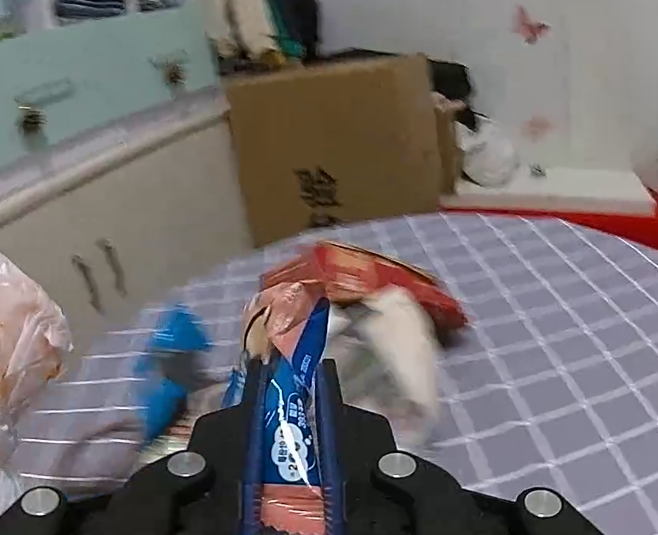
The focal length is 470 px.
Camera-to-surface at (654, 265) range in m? 0.36 metres
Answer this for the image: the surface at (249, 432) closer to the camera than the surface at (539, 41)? yes
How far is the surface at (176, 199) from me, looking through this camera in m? 1.03 metres
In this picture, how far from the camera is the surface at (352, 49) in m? 1.55 metres
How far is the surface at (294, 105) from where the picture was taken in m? 1.06 metres
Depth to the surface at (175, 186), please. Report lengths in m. 1.03 metres
